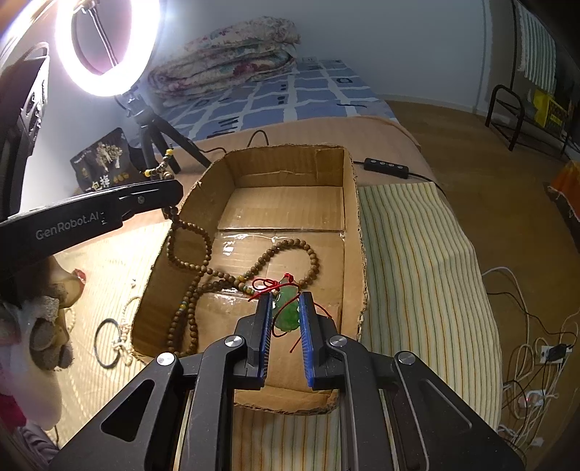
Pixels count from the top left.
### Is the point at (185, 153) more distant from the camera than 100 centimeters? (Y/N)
N

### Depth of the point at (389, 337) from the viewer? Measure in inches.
approximately 6.6 inches

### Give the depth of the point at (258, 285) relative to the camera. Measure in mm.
approximately 218 millimeters

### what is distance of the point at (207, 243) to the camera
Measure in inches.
approximately 9.8 inches

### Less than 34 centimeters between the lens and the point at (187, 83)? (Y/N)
N

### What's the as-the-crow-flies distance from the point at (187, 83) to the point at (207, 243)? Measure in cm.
approximately 99.8 centimeters

